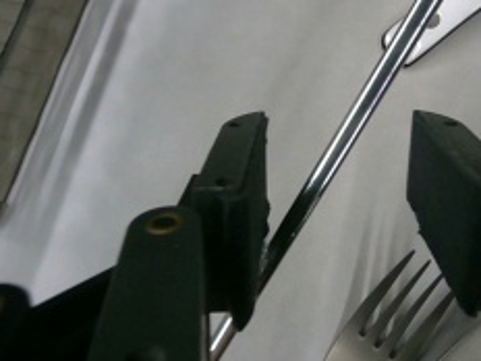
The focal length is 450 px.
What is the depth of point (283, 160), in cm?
17.5
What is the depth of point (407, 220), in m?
0.162
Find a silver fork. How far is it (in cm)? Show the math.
Position in the image: (361, 347)
Edges: (362, 303), (424, 345)
Size in pixels = sqrt((424 - 362)^2 + (345 - 303)^2) = 75 px
True size ≈ 2.4 cm
Depth = focal length * true size / size in pixels = 450 * 2.4 / 75 = 14.4 cm
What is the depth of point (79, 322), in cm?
6.2
